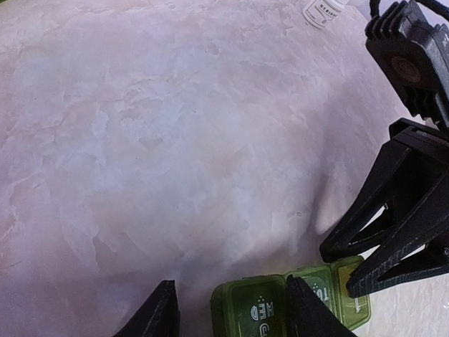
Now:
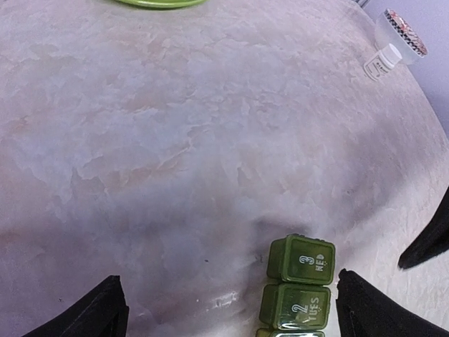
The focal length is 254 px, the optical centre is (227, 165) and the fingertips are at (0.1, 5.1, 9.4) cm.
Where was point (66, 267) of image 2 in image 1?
out of view
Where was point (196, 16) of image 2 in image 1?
out of view
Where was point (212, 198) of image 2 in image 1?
[64, 302]
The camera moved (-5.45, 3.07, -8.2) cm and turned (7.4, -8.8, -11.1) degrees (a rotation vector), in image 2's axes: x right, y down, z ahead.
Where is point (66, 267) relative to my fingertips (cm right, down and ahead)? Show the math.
Same point in image 1: out of view, so can't triangulate
Depth by eye ≈ 11.2 cm
Right of the camera ≈ -8.9 cm
Down from the camera ≈ 5.6 cm
From the fingertips = (right, down, depth) - fingertips = (-8.9, 5.6, 11.2) - (0.1, 5.1, 9.4) = (-9.0, 0.5, 1.8) cm
Between the fingers? no
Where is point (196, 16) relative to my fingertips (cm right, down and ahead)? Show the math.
Same point in image 1: out of view, so can't triangulate
Depth by eye ≈ 23.1 cm
Right of the camera ≈ -3.2 cm
Down from the camera ≈ -15.5 cm
From the fingertips = (right, down, depth) - fingertips = (-3.2, -15.5, 23.1) - (0.1, 5.1, 9.4) = (-3.3, -20.6, 13.7) cm
Between the fingers? no
